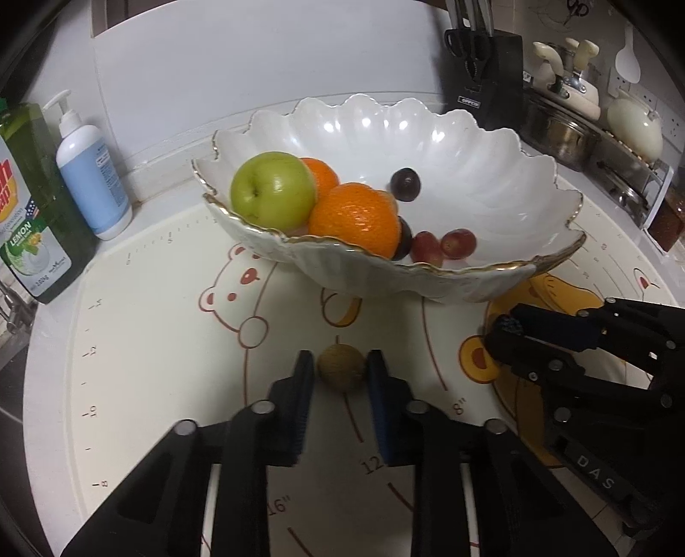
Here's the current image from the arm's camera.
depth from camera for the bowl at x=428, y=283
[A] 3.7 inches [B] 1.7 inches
[A] 3.7 inches
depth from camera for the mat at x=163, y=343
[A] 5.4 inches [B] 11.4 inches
[A] 5.4 inches
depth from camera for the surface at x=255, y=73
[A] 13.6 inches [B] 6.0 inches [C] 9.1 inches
[C] 9.1 inches
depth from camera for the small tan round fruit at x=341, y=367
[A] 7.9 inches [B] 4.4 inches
[B] 4.4 inches
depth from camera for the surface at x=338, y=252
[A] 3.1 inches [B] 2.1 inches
[A] 3.1 inches
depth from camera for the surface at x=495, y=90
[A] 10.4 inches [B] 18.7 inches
[A] 10.4 inches
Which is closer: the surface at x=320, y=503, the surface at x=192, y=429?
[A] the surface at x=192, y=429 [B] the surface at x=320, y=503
[A] the surface at x=192, y=429
